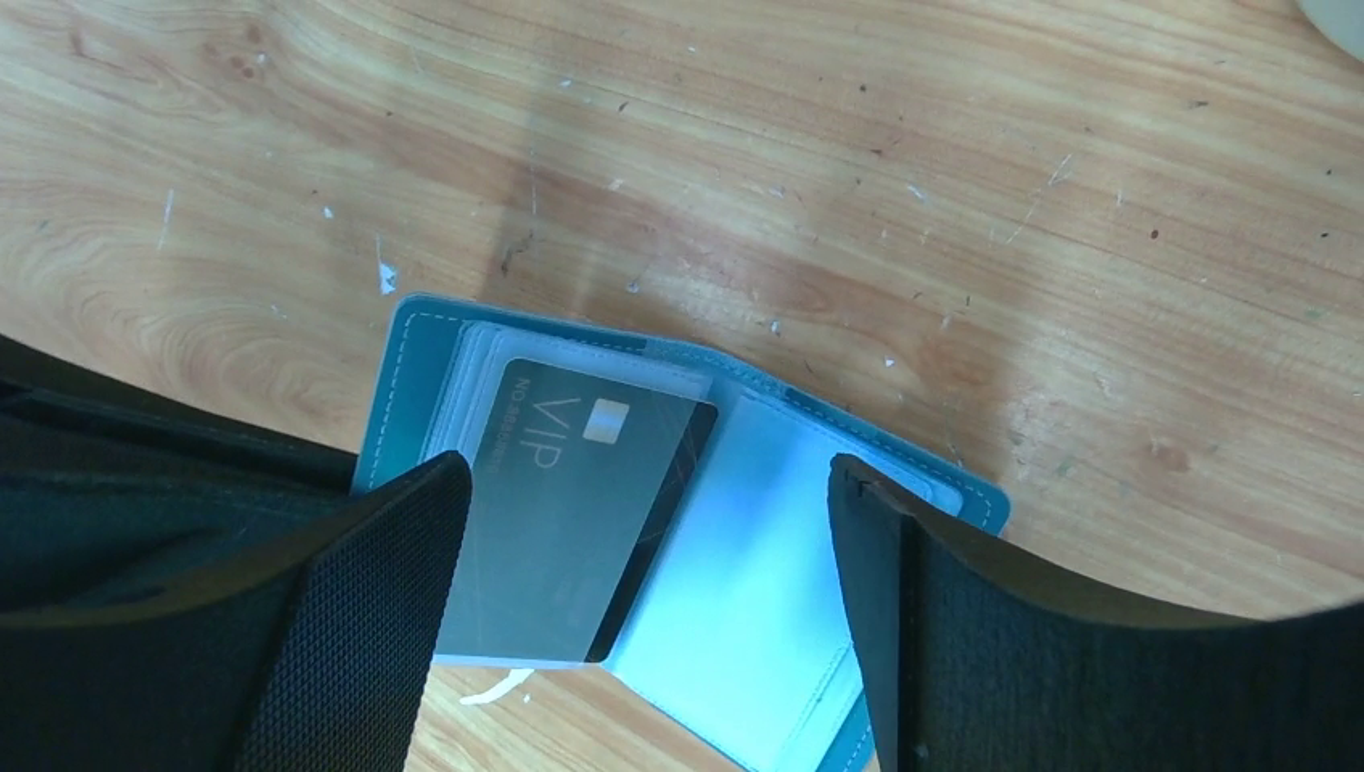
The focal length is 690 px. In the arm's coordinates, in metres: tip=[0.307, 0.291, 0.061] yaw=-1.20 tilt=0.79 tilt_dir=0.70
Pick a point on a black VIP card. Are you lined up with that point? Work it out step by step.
Black VIP card: pixel (594, 441)
Going straight down, the gripper lands at: (686, 446)
Error right in the image ≈ -0.018 m
Error up in the image ≈ 0.003 m
Image right, in the arm's axes = (cos(yaw), sin(yaw)) = (cos(-1.20), sin(-1.20)) = (0.362, -0.932)
Image up, in the arm's axes = (-sin(yaw), cos(yaw)) = (0.932, 0.362)
Move = error right * image right + error up * image up = -0.018 * (0.362, -0.932) + 0.003 * (0.932, 0.362) = (-0.004, 0.018) m
New position = tip + move = (0.307, 0.291) + (-0.004, 0.018) = (0.303, 0.309) m
Distance to move = sqrt((-0.004)^2 + 0.018^2) = 0.018 m
Lined up (within 0.02 m)? 0.018 < 0.02, so yes
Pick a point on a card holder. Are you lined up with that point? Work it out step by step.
Card holder: pixel (645, 558)
Going straight down, the gripper lands at: (686, 446)
Error right in the image ≈ -0.013 m
Error up in the image ≈ -0.034 m
Image right, in the arm's axes = (cos(yaw), sin(yaw)) = (cos(-1.20), sin(-1.20)) = (0.362, -0.932)
Image up, in the arm's axes = (-sin(yaw), cos(yaw)) = (0.932, 0.362)
Move = error right * image right + error up * image up = -0.013 * (0.362, -0.932) + (-0.034) * (0.932, 0.362) = (-0.036, 0.000) m
New position = tip + move = (0.307, 0.291) + (-0.036, 0.000) = (0.271, 0.291) m
Distance to move = sqrt((-0.036)^2 + 0.000^2) = 0.036 m
Lined up (within 0.02 m)? 0.036 >= 0.02, so no
